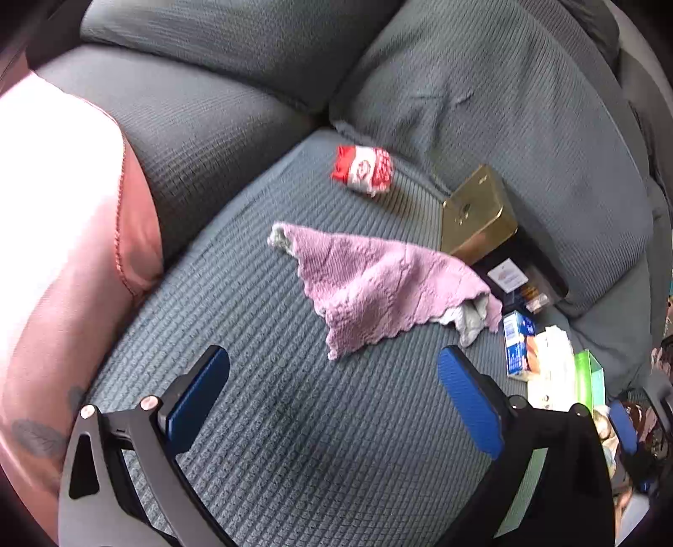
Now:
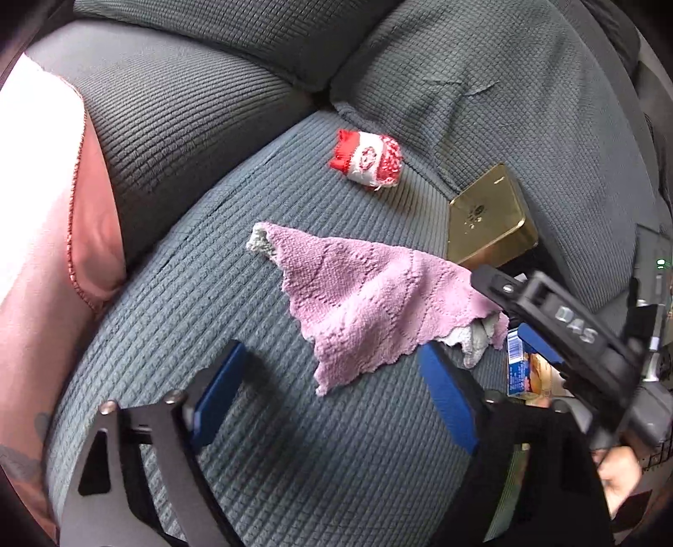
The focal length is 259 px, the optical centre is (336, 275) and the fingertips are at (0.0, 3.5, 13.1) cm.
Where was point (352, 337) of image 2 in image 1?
[356, 308]
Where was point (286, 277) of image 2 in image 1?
[301, 264]
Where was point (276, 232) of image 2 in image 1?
[291, 230]
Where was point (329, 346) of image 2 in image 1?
[337, 314]
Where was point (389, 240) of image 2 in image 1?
[386, 237]
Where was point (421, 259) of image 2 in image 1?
[413, 251]
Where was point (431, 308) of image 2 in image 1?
[425, 292]
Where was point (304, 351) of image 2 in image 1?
[317, 324]
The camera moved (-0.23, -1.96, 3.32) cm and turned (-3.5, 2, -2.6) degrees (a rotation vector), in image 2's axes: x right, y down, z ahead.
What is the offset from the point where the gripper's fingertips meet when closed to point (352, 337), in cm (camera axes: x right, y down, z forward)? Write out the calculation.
Same point in image 1: (356, 308)
Lens distortion: small
With the camera's turn undone = (356, 308) rotated by (3.5, -2, 2.6) degrees = (346, 293)
Disparity in y = 293 − 337 = -44 px
Pixels from centre = 293 − 275 = 18 px
Depth = (focal length × move down − pixels from centre × move ahead) ÷ disparity = (259 × (-1.96) − 18 × 3.32) ÷ (-44) = (-507.64 − 59.76) ÷ (-44) = -567.4 ÷ (-44) = 12.9 cm
Right of the camera = (x − centre x) × depth ÷ focal length = (352 − 336) × 12.9 ÷ 259 = 0.8 cm
Down from the camera = (y − centre y) × depth ÷ focal length = (337 − 275) × 12.9 ÷ 259 = 3.1 cm
Offset = (right, down, depth) − fingertips = (0.8, 3.1, 12.9) − (0.0, 3.5, 13.1) = (0.8, -0.4, -0.2) cm
Would the fingertips close on that exact spot? yes
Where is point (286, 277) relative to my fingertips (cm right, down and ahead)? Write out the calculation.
Same point in image 1: (301, 264)
Lens distortion: small
With the camera's turn undone = (301, 264) rotated by (3.5, -2, 2.6) degrees = (292, 246)
Disparity in y = 246 − 277 = -31 px
Pixels from centre = 246 − 275 = -29 px
Depth = (focal length × move down − pixels from centre × move ahead) ÷ disparity = (259 × (-1.96) − (-29) × 3.32) ÷ (-31) = (-507.64 − (-96.28)) ÷ (-31) = -411.36 ÷ (-31) = 13.3 cm
Right of the camera = (x − centre x) × depth ÷ focal length = (286 − 336) × 13.3 ÷ 259 = -2.6 cm
Down from the camera = (y − centre y) × depth ÷ focal length = (277 − 275) × 13.3 ÷ 259 = 0.1 cm
Offset = (right, down, depth) − fingertips = (-2.6, 0.1, 13.3) − (0.0, 3.5, 13.1) = (-2.6, -3.4, 0.2) cm
Would the fingertips close on that exact spot? no
